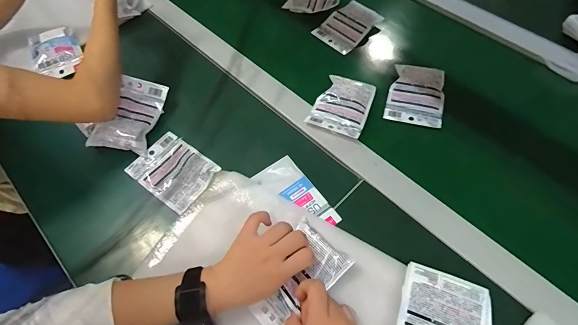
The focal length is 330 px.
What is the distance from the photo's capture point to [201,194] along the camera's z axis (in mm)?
498

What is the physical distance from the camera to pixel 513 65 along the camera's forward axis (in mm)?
698

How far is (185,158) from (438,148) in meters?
0.435

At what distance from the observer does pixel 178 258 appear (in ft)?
1.521

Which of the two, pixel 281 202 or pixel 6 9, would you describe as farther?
pixel 6 9

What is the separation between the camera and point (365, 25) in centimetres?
69.0

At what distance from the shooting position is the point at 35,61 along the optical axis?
0.624 m

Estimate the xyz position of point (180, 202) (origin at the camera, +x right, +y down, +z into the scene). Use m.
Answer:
(-0.164, 0.061, 0.495)

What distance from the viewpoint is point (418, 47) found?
32.24 inches

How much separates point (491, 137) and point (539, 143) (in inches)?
2.54

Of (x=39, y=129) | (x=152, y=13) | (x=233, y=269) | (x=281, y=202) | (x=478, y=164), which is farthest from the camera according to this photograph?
(x=152, y=13)

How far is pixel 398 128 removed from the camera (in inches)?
23.23

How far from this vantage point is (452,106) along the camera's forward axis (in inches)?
22.71

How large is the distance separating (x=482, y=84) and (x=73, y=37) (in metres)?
0.884

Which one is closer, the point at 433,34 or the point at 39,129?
the point at 39,129

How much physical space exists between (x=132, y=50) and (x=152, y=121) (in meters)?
0.240

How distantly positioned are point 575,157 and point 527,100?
256mm

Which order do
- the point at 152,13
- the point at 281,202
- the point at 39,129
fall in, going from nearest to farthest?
the point at 281,202, the point at 39,129, the point at 152,13

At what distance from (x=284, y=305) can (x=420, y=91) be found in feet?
1.417

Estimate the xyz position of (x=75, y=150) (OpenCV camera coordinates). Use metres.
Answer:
(-0.439, -0.025, 0.671)

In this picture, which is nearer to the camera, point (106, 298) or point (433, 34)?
point (106, 298)

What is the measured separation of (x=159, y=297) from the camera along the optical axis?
39.6 centimetres

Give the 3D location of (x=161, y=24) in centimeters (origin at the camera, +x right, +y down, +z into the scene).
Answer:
(-27.6, -29.8, 70.8)
